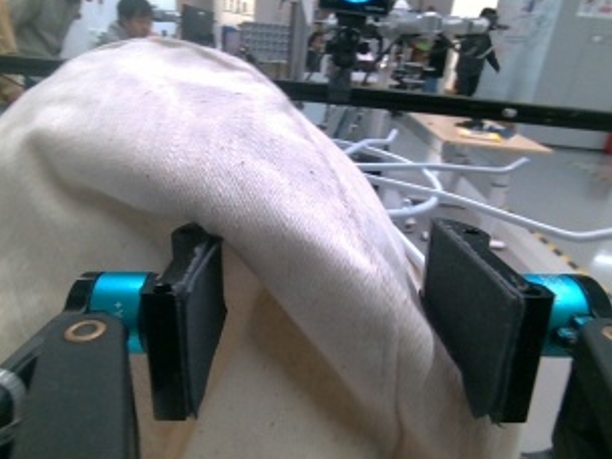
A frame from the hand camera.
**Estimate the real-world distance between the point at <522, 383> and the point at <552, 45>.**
694.6 cm.

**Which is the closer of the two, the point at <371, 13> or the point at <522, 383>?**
The point at <522, 383>.

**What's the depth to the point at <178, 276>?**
7.8 cm.

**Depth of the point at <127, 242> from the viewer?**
11.6 cm.

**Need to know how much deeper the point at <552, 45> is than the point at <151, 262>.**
567.4 cm.

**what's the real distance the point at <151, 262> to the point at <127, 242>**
0.8 cm.

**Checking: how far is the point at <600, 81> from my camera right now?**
580.1 cm.

